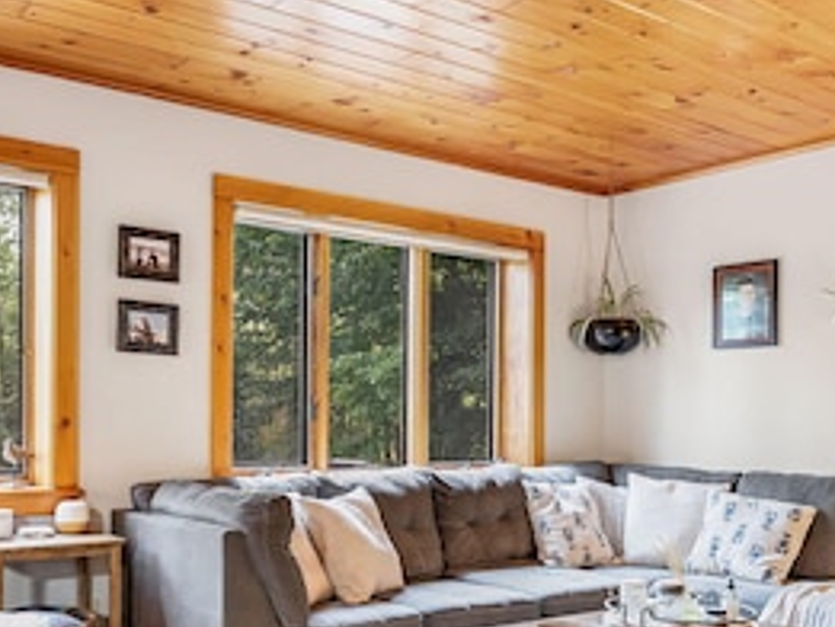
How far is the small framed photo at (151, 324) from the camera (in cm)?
392.0
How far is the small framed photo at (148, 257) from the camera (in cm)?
390.4
